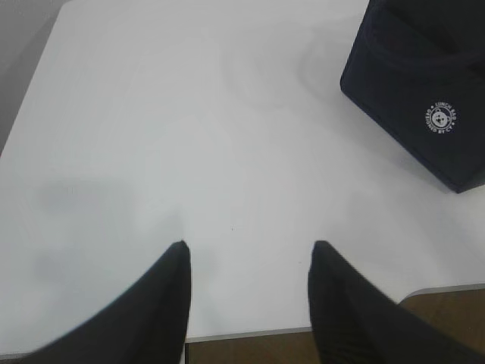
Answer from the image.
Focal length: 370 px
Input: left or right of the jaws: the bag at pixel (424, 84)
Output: right
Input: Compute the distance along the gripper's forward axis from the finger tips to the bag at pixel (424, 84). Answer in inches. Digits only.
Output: 11.6
